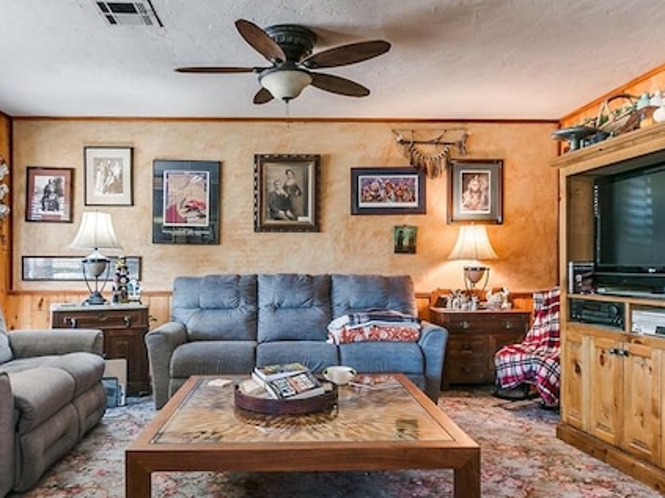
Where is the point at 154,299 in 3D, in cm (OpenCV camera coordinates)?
(-166, 47, 481)

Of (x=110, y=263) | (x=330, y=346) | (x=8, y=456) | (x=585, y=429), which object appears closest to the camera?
(x=8, y=456)

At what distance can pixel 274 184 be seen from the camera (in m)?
4.90

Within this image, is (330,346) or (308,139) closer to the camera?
(330,346)

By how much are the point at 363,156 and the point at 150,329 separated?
251 centimetres

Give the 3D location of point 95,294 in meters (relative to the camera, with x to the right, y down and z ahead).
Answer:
(-1.99, 0.38, 4.31)

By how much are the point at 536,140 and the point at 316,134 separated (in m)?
2.10

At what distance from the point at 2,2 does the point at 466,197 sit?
12.8ft

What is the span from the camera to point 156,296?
189 inches

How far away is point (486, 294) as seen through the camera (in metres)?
5.02

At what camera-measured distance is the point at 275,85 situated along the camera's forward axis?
2925 mm

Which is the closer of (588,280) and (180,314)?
(588,280)

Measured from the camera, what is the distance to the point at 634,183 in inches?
121

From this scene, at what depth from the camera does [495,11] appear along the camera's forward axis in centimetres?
286

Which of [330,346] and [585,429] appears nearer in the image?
[585,429]

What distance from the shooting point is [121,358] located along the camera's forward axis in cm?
413

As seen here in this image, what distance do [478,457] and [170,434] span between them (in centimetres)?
116

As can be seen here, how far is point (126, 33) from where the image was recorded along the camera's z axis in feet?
10.0

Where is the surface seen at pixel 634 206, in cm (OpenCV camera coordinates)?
(170, -24, 307)

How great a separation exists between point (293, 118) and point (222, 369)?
245cm

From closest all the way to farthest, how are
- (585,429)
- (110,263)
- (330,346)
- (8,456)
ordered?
(8,456)
(585,429)
(330,346)
(110,263)

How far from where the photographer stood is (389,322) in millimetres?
4058

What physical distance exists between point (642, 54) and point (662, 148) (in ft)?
4.16
